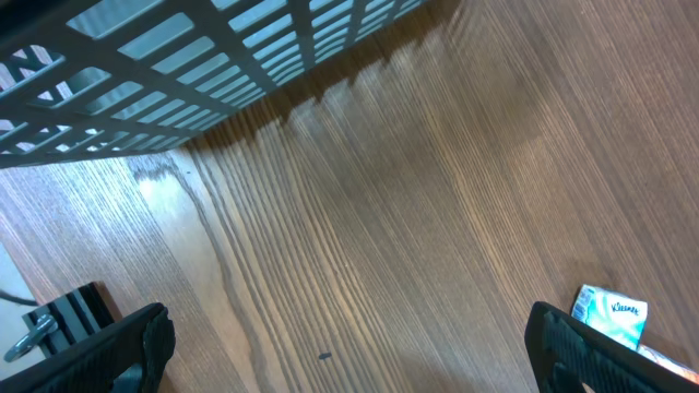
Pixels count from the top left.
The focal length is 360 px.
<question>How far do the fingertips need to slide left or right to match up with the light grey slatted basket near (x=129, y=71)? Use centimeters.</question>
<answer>Estimate: 8.5cm left.</answer>
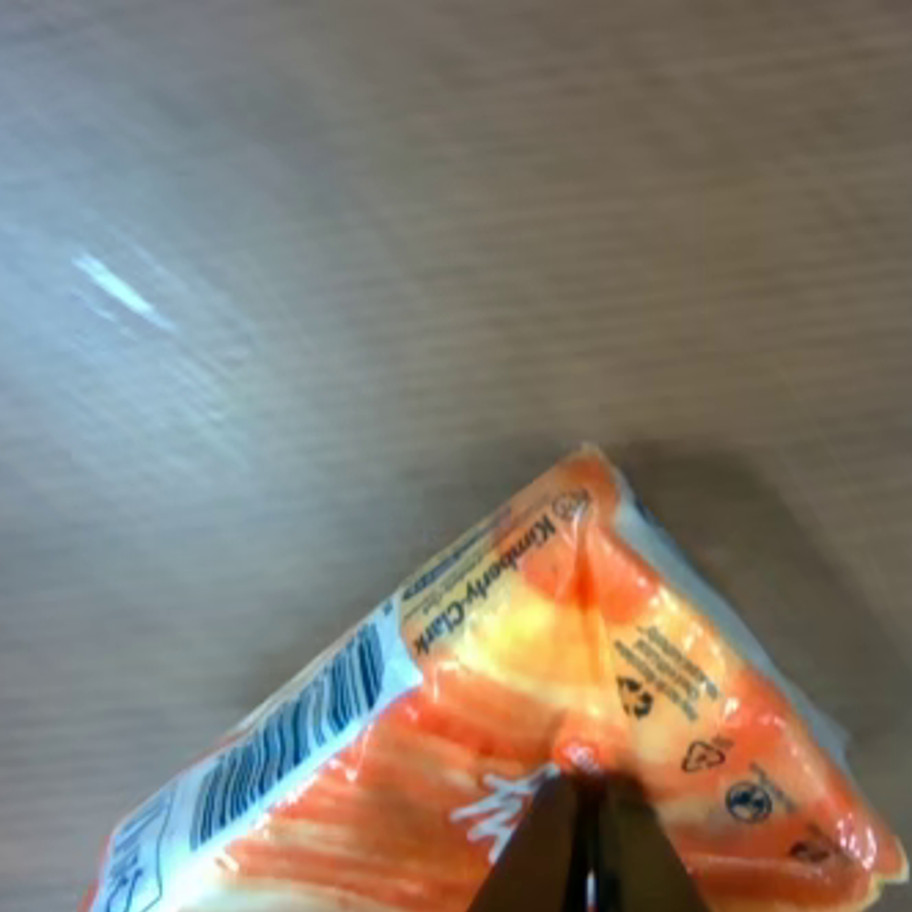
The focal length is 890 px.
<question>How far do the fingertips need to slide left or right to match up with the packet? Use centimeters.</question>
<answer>Estimate: 0.3cm left.</answer>
